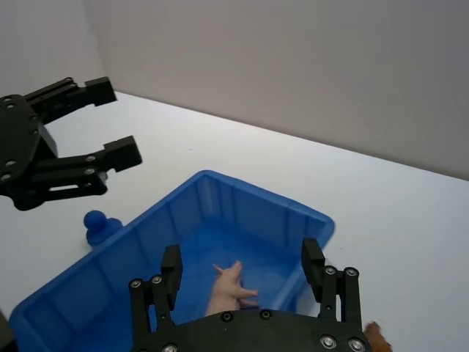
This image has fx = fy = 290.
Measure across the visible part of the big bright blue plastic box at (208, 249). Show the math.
Physical size ≈ 27.5 cm
Edge pixels: (31, 295), (329, 218)
Apparent size = √((329 − 31)² + (295 − 218)²) = 308 px
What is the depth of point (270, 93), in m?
0.551
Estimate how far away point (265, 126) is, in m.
0.597
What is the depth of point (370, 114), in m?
0.464
